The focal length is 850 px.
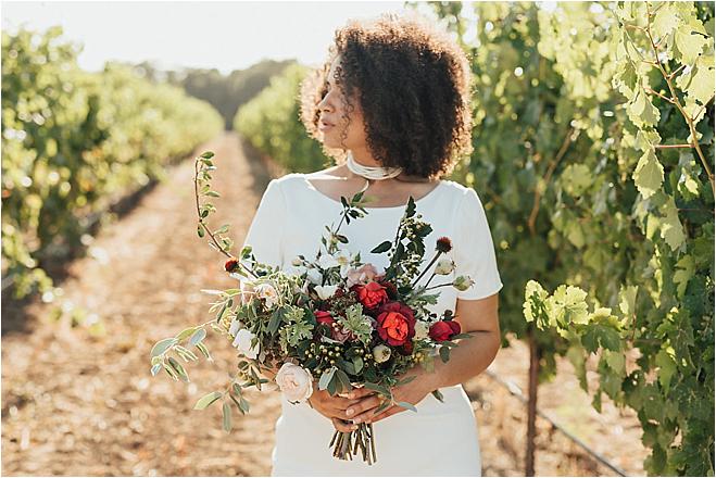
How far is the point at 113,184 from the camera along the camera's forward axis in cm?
977

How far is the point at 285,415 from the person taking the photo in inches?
80.2

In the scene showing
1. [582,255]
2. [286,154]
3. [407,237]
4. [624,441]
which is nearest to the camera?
[407,237]

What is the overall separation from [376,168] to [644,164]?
659 mm

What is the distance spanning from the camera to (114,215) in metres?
10.3

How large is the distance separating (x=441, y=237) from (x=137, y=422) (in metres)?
3.10

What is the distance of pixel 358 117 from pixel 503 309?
5.75ft

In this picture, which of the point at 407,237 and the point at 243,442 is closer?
the point at 407,237

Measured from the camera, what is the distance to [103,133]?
9141mm

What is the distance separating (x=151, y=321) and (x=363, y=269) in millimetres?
4941

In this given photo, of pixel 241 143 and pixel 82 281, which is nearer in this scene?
pixel 82 281

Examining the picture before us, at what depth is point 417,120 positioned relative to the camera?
208 centimetres

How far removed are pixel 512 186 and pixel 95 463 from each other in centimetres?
233

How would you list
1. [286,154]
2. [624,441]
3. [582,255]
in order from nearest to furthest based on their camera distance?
[582,255], [624,441], [286,154]

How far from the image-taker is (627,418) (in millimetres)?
4570

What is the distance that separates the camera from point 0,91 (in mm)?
5227

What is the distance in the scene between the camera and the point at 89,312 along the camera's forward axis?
6.48 m

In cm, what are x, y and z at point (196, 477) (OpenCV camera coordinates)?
(-75, 111, 395)

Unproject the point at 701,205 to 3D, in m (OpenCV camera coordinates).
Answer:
(0.87, -0.08, 2.16)

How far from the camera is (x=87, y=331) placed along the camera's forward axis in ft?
19.6

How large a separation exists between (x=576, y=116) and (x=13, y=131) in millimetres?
3669

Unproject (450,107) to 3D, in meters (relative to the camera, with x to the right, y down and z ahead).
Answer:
(0.23, -0.33, 2.14)
